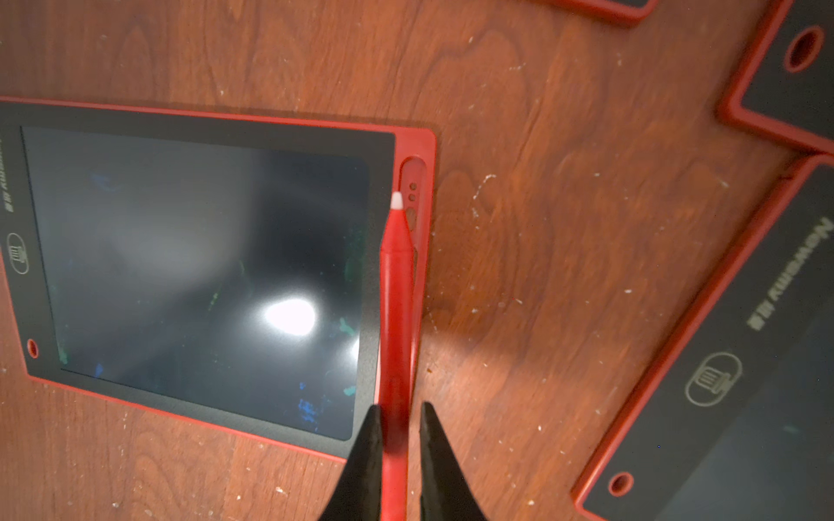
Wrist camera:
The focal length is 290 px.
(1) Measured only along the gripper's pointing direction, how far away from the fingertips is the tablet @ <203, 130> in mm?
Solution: 63 millimeters
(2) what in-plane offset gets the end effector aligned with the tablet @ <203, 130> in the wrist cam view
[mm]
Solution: Left 83 millimeters, up 78 millimeters
